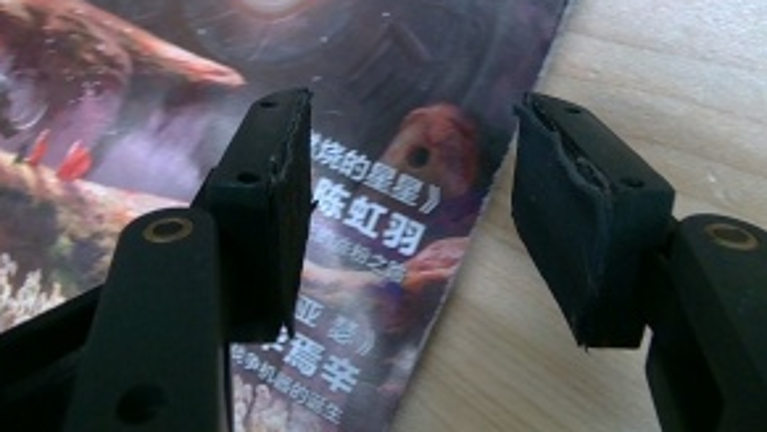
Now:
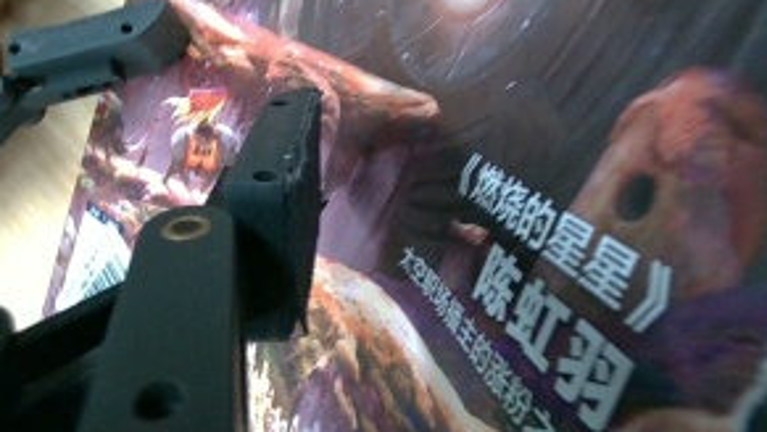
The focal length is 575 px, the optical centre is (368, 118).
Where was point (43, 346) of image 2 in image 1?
on the gripper
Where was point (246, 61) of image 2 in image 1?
[23, 12]
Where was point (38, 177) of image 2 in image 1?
out of view
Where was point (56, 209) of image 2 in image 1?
out of view
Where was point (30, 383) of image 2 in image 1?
on the gripper
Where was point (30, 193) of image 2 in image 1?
out of view
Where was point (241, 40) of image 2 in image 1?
out of view
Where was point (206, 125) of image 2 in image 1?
out of view
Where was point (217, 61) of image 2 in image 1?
out of view
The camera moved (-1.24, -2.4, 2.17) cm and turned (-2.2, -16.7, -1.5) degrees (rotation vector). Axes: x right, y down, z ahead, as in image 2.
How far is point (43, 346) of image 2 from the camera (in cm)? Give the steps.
In image 1: it moves with the camera, so can't triangulate
Estimated depth ≈ 6.3 cm
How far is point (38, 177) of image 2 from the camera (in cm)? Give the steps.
In image 1: out of view, so can't triangulate
Estimated depth ≈ 20.4 cm
